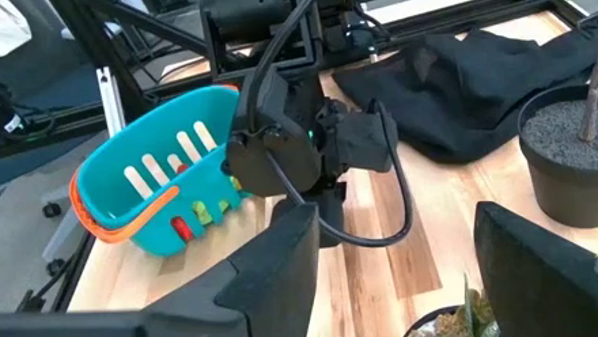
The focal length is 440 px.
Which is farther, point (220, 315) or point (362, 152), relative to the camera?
point (362, 152)

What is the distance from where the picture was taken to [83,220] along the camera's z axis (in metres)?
0.504

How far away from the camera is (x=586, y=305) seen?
5.7 cm

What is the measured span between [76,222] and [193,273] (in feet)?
5.474

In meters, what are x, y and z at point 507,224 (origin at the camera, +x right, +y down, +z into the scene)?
(0.042, 0.011, 0.085)

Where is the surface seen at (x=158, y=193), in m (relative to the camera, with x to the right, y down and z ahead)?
(-0.137, 0.024, 0.463)

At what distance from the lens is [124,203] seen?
0.588 meters

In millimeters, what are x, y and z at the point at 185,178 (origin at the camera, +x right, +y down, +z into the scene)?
(-114, 10, 474)

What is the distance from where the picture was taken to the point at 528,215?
424mm

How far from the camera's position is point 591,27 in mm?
573

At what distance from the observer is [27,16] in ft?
5.803

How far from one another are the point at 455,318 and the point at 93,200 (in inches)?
16.13

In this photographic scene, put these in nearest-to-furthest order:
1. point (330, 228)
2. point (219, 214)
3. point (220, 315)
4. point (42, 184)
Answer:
point (220, 315), point (330, 228), point (219, 214), point (42, 184)

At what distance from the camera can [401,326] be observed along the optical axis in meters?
0.389

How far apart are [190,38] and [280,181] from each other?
0.492 metres

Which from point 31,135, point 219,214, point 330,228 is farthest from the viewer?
point 31,135

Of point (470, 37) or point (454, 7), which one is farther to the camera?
point (454, 7)

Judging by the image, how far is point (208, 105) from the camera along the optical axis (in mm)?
624

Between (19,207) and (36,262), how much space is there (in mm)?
494

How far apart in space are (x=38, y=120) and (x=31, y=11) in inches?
45.45

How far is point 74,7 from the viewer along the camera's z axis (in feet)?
2.212

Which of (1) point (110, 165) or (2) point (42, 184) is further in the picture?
(2) point (42, 184)

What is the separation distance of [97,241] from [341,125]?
15.75 inches
